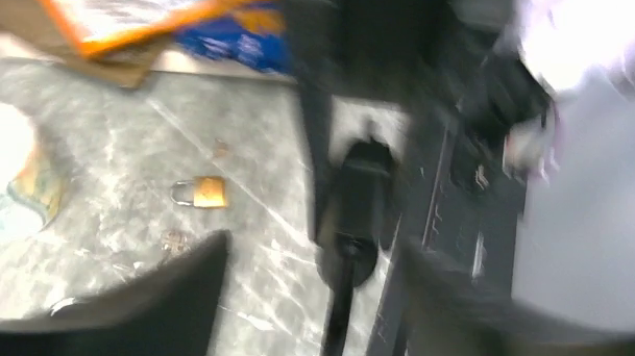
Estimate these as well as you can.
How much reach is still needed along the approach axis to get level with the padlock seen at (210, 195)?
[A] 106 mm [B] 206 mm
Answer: B
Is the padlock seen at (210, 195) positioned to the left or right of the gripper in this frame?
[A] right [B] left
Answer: B
